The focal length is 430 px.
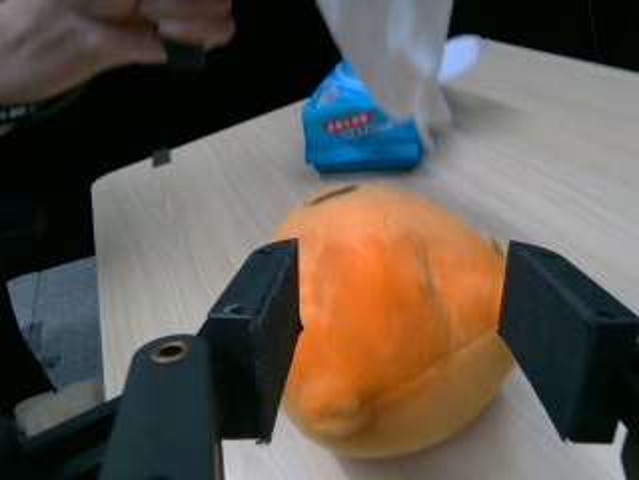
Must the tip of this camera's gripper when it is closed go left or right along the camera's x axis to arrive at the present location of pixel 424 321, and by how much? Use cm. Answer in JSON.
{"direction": "right", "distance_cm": 1.8}

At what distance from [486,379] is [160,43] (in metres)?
0.264

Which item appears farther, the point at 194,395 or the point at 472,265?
the point at 472,265

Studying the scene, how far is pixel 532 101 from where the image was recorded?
1.513 ft

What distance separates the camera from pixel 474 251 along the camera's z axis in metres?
0.179

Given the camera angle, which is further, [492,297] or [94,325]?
[94,325]

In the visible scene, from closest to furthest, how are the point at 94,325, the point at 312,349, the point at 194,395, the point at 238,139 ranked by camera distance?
the point at 194,395, the point at 312,349, the point at 238,139, the point at 94,325

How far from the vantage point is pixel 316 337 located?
0.154m

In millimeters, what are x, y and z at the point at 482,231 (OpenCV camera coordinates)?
(123, -7, 318)

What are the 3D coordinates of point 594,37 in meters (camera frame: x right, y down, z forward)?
(0.943, -0.698, 1.403)

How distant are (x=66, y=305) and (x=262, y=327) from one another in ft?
5.696

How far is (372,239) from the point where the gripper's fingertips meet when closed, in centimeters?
5.7

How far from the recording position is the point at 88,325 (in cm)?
146.0

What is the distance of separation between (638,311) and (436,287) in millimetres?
158

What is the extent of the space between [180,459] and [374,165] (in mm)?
376

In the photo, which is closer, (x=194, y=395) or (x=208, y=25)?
(x=194, y=395)

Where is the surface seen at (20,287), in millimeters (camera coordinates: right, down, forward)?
(-1109, 175, 1714)

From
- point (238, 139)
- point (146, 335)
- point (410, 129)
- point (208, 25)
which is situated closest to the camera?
point (208, 25)

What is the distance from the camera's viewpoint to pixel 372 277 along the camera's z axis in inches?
6.12

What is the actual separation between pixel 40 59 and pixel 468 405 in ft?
1.031

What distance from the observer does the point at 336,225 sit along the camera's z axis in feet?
0.593

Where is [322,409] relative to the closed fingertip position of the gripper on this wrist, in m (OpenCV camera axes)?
(-0.018, 0.045, 0.028)

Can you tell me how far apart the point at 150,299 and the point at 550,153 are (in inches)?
14.26

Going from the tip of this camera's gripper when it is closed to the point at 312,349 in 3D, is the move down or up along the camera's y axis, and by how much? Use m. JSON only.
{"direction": "down", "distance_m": 0.030}

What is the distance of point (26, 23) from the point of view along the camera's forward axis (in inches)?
10.76

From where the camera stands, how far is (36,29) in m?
0.274

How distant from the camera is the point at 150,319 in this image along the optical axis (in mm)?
328
